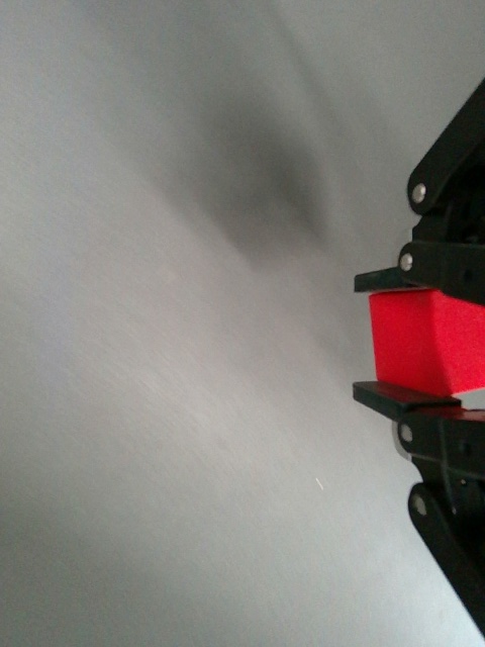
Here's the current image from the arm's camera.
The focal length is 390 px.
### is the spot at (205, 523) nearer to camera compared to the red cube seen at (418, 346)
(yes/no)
No

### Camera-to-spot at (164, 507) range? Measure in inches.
8.8

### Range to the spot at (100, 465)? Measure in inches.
8.0

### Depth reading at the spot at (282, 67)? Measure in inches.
7.5

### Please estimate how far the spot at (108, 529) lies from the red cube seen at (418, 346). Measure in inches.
7.5

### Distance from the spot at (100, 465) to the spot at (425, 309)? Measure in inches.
6.9

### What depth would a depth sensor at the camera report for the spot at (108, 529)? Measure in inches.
8.4

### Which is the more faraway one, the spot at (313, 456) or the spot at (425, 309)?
spot at (313, 456)

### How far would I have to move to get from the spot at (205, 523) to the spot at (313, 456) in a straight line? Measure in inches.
3.1

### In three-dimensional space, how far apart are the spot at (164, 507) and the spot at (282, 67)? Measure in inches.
9.6

